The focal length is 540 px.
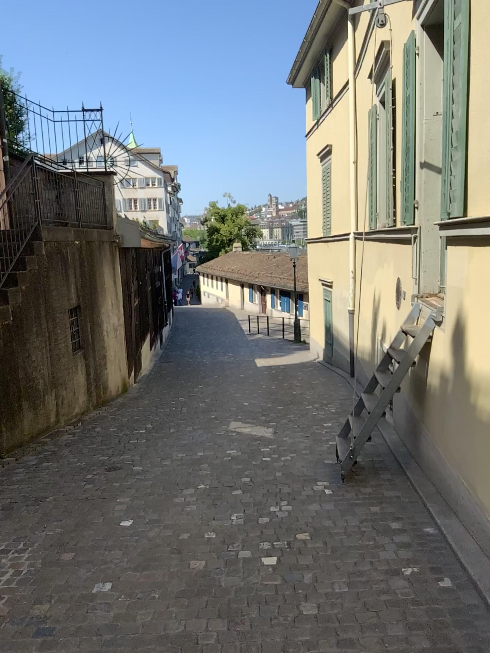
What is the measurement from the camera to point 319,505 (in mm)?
3969

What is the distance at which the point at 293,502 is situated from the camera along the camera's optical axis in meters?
4.05

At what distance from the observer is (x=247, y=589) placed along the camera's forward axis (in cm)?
284

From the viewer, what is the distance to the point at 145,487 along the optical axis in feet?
15.1

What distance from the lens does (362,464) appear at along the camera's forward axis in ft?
15.7

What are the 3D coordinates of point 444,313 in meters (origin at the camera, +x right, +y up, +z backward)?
(1.38, 0.08, -3.78)

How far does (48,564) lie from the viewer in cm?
329

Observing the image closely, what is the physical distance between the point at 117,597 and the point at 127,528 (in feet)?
3.08

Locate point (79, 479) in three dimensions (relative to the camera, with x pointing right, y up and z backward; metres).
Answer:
(-1.52, -1.41, -4.96)

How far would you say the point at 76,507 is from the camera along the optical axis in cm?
425

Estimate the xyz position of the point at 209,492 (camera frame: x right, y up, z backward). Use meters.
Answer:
(-0.30, -1.35, -4.38)

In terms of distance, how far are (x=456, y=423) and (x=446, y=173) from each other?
1.62 m

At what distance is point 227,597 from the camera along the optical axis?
9.09ft

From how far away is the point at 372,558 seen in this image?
3.08 m

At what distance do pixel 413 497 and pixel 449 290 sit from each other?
153 centimetres

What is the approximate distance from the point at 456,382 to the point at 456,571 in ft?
3.78
